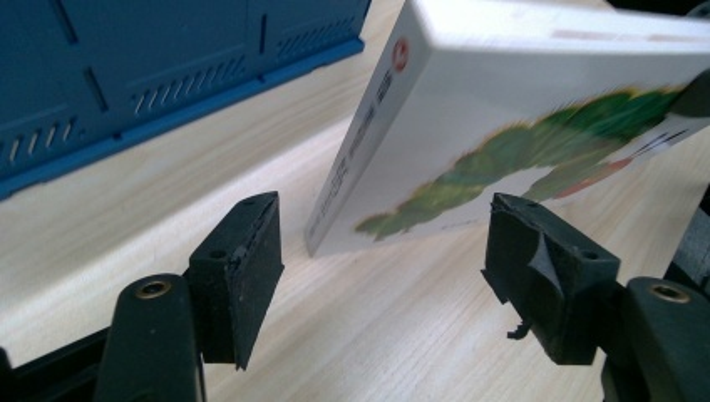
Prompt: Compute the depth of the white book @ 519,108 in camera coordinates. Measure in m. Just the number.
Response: 0.101

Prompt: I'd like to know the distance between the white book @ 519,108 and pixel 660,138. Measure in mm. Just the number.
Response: 111

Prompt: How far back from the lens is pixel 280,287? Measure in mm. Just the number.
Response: 166

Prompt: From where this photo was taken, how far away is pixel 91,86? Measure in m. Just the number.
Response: 0.144

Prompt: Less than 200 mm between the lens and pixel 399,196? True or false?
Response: True.

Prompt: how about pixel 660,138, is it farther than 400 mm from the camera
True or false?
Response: False.

